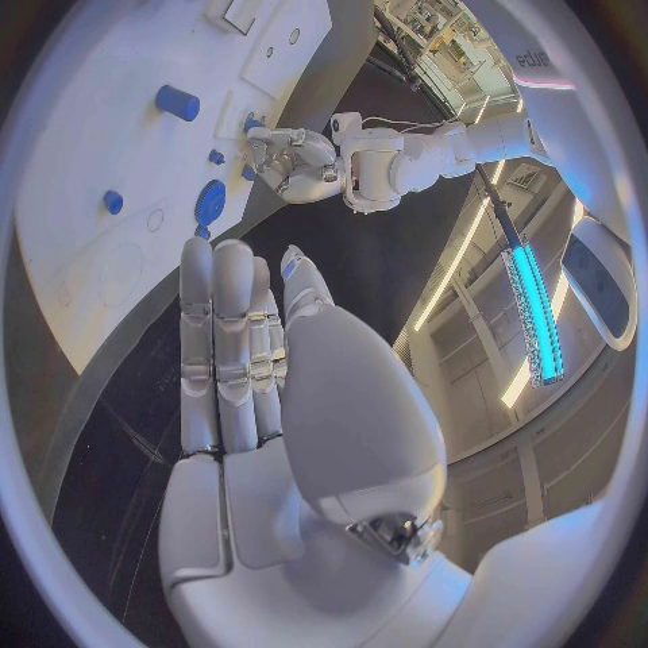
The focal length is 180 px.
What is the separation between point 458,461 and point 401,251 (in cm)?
173.4

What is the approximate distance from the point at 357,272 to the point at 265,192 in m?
0.865

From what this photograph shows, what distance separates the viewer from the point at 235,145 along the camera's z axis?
0.677 feet

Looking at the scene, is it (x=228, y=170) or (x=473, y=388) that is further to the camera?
(x=473, y=388)

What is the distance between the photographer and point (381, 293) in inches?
49.47

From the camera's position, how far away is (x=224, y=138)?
0.176 m

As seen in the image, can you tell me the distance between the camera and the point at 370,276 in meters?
1.213

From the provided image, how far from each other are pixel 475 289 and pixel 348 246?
244.4 centimetres

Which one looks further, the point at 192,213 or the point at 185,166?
the point at 192,213

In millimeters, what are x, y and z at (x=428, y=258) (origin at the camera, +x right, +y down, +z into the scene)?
(824, -388, 1173)

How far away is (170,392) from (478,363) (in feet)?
10.387

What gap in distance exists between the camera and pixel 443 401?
1.969 metres

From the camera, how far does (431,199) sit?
3.420 feet

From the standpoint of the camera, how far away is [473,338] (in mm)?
2029

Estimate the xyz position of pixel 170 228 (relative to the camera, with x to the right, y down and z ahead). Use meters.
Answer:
(-0.191, -0.099, 0.177)

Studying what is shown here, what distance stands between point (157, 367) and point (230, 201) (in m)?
0.601

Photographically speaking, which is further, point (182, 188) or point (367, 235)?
point (367, 235)

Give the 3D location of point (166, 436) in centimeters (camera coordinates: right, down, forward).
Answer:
(-55.9, 33.5, 48.3)

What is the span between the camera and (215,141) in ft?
0.537

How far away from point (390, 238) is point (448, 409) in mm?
2084

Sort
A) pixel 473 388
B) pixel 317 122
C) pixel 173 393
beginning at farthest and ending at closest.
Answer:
pixel 473 388 > pixel 173 393 > pixel 317 122

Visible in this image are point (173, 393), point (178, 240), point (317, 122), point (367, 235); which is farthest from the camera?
point (367, 235)

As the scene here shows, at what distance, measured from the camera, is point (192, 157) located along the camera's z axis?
0.145 meters
